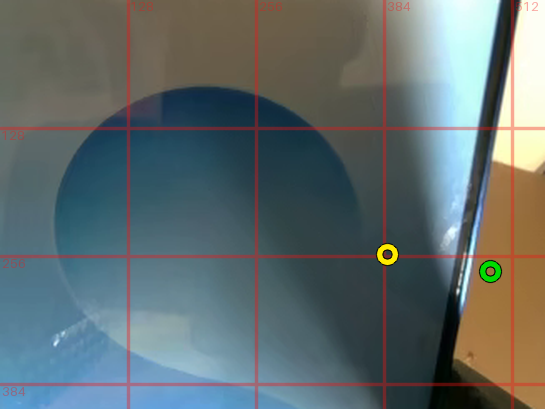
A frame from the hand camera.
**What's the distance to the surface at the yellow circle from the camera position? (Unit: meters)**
around 0.082 m

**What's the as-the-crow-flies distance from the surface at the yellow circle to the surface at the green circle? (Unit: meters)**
around 0.811 m

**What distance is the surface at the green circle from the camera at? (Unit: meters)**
around 0.830 m

